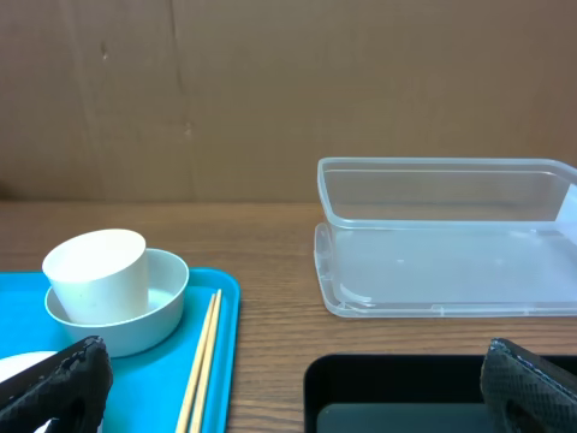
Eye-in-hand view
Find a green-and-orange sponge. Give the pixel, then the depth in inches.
This image doesn't seem to have a green-and-orange sponge in it.
